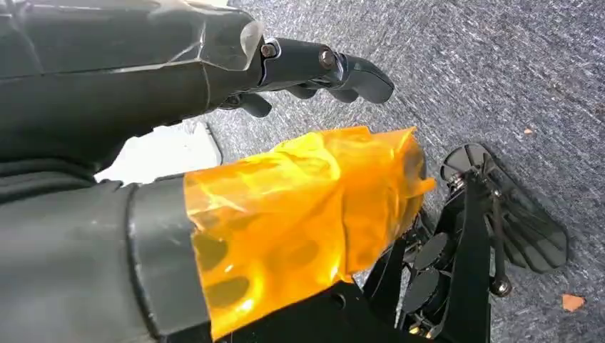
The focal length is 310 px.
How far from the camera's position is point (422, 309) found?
0.938 feet

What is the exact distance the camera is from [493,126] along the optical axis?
1.619ft

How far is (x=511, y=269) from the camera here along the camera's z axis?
495 millimetres

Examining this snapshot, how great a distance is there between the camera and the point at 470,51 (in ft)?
1.649

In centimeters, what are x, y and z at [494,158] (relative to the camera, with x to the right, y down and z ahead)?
(29.9, -3.1, 49.6)

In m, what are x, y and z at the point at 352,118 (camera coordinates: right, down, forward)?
(0.100, -0.135, 0.718)

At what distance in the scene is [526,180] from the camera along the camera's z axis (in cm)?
46.6

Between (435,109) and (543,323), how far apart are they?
1.263ft

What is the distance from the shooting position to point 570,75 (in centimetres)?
41.2

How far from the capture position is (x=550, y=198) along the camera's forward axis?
445 millimetres

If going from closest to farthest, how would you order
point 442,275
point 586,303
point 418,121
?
point 442,275 < point 586,303 < point 418,121

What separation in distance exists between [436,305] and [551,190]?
0.302 meters

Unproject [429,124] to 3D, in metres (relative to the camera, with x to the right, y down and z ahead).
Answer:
(0.224, -0.099, 0.577)

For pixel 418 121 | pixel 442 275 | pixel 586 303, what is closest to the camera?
pixel 442 275

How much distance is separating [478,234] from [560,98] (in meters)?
0.244

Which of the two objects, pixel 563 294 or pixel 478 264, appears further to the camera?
pixel 563 294

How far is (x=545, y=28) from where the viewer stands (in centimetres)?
42.5

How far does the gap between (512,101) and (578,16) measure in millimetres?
122

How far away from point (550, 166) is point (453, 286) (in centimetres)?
29.2

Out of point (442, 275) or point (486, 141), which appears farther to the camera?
point (486, 141)

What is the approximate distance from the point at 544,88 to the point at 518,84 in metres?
0.034

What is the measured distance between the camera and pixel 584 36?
0.397 m
